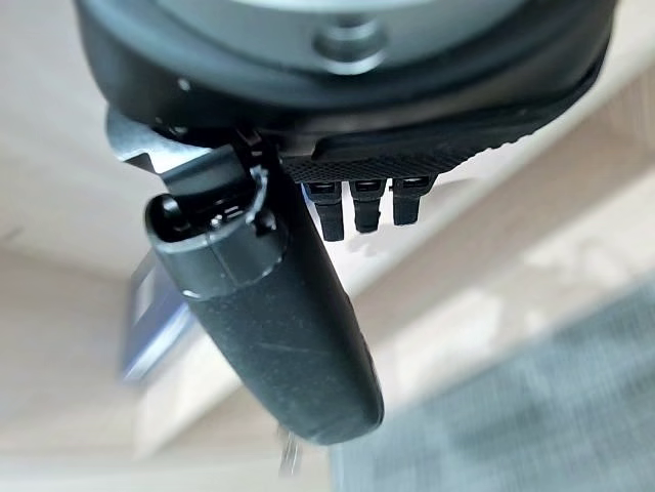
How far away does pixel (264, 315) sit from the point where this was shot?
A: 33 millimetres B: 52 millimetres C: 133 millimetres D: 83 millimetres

D

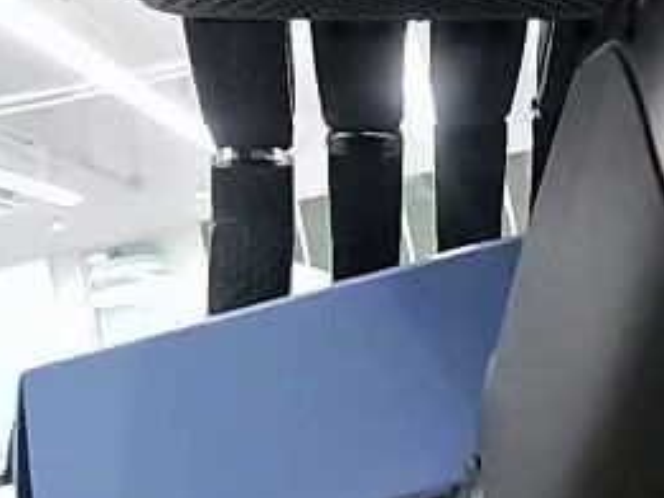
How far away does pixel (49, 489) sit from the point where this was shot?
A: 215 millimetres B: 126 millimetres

B

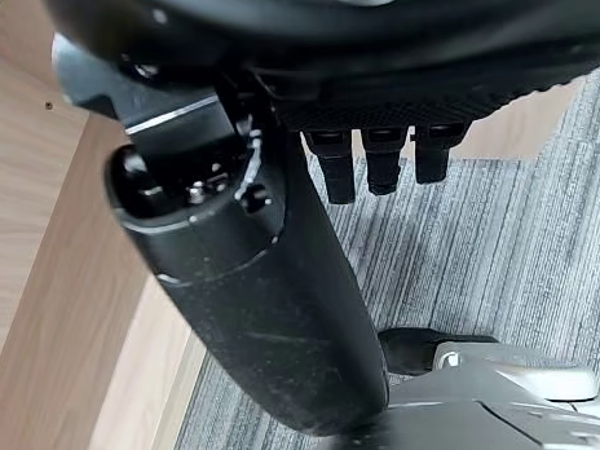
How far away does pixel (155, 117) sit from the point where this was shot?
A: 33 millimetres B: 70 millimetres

B

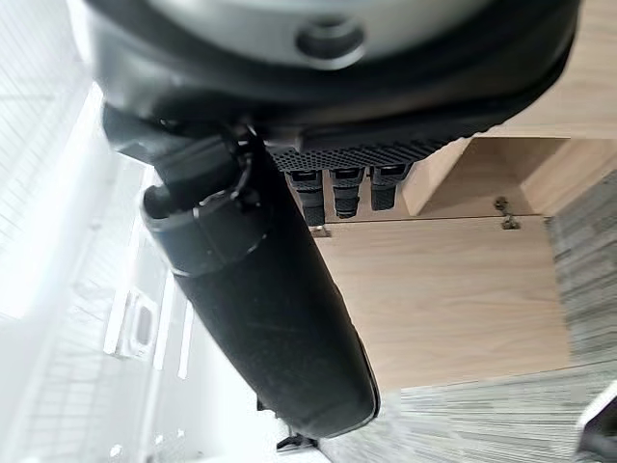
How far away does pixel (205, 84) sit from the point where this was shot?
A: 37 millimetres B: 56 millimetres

B

